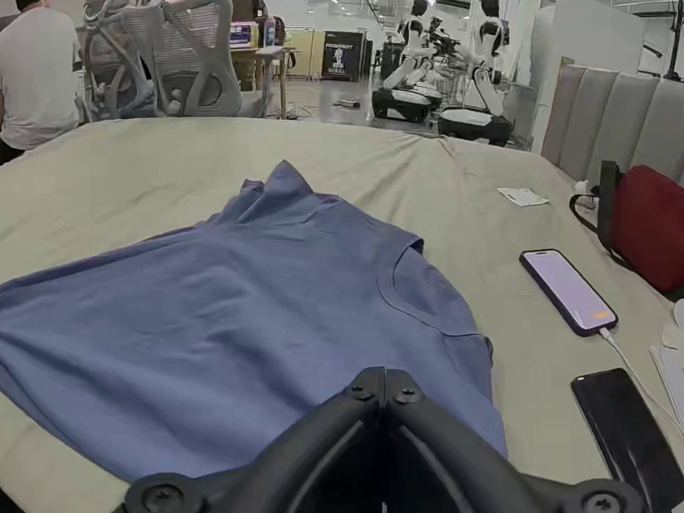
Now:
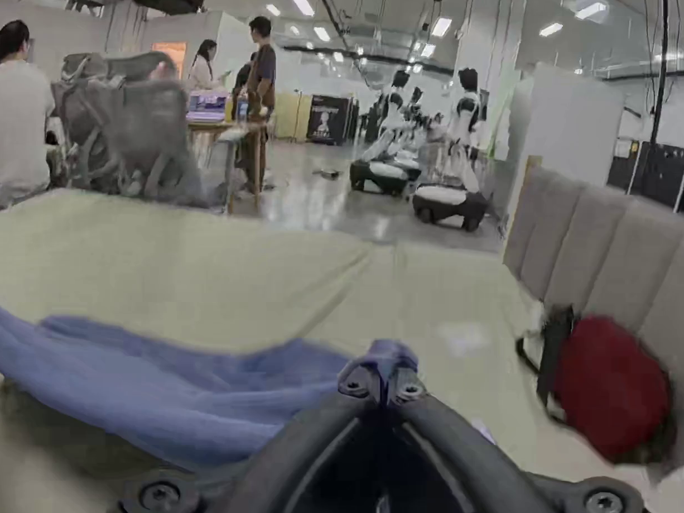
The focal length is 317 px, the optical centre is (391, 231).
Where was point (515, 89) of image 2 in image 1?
[535, 16]
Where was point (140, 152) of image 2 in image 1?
[178, 73]
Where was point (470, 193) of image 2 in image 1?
[494, 116]
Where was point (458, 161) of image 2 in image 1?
[482, 84]
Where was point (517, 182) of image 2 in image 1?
[543, 101]
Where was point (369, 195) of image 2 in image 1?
[393, 121]
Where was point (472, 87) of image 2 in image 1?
[494, 12]
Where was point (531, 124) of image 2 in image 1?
[552, 53]
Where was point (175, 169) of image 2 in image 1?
[215, 87]
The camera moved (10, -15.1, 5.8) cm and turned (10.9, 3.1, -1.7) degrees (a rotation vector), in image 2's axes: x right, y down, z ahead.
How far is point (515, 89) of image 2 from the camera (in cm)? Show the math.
Same point in image 1: (535, 16)
Lens distortion: too large to triangulate
Estimated depth ≈ 330.9 cm
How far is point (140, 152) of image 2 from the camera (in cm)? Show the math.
Same point in image 1: (178, 73)
Lens distortion: too large to triangulate
Estimated depth ≈ 96.3 cm
